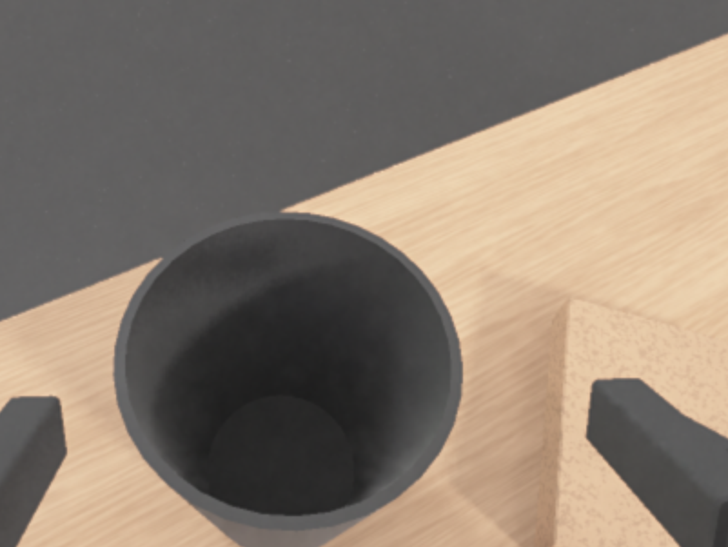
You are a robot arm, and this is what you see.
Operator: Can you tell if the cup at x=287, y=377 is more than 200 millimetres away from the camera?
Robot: yes
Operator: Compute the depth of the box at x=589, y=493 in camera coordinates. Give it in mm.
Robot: 239 millimetres
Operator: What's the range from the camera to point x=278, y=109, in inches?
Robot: 66.8 inches
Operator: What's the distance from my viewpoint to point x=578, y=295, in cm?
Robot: 31.6 centimetres
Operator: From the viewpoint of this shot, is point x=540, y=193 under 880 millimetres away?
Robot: yes
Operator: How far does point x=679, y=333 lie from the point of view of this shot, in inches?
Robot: 11.2 inches
